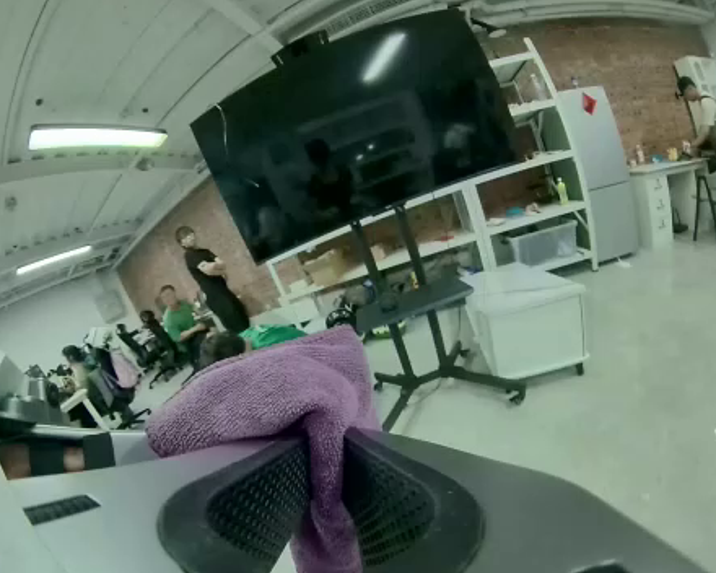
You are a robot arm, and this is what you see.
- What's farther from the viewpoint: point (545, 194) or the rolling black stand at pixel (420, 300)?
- point (545, 194)
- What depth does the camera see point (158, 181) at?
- approx. 2.9 meters
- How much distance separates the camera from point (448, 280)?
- approx. 1.1 meters
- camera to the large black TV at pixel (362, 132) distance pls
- approx. 0.9 meters
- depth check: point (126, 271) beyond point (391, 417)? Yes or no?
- yes
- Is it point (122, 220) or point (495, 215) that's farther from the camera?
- point (122, 220)
